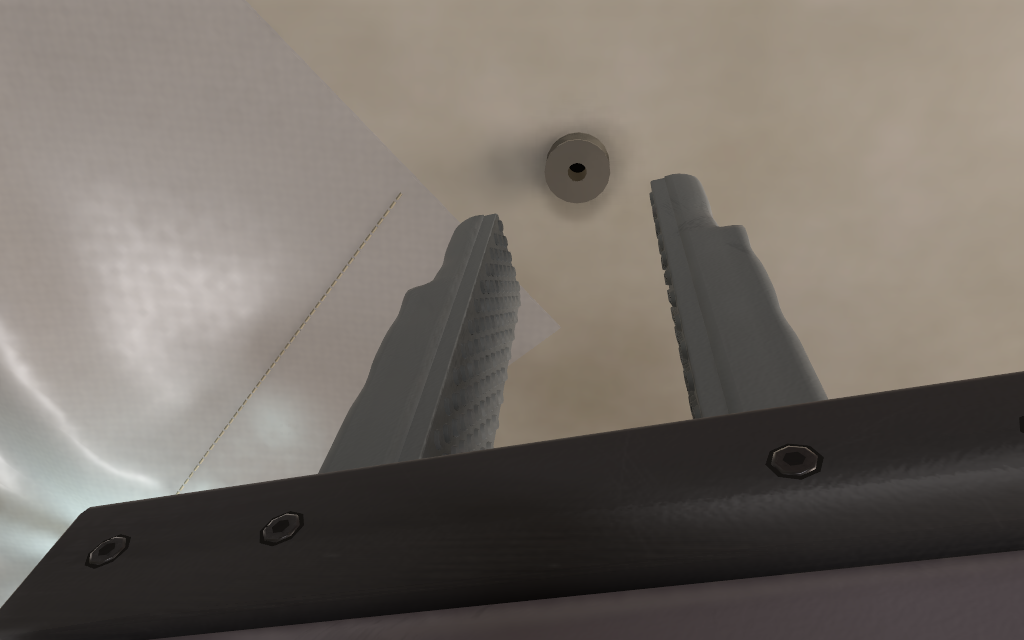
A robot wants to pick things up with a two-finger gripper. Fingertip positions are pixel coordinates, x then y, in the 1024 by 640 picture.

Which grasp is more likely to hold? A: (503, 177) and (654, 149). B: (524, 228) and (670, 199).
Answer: A

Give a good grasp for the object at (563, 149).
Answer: [[513, 163], [643, 167]]

